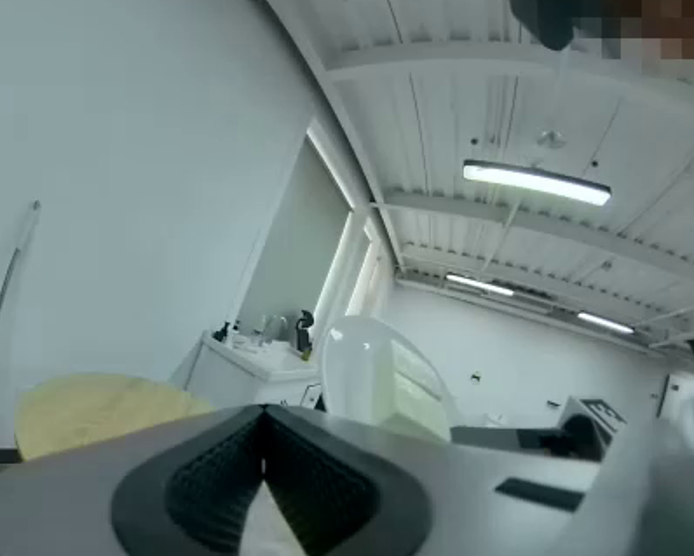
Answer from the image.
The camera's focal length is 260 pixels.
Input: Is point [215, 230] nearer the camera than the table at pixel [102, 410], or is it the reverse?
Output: the table at pixel [102, 410]
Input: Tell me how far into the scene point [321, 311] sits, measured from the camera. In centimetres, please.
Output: 311.1 centimetres
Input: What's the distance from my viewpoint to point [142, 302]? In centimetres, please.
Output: 89.7 centimetres
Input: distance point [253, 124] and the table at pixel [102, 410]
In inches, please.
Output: 59.6 inches
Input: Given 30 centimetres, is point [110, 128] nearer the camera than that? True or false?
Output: false
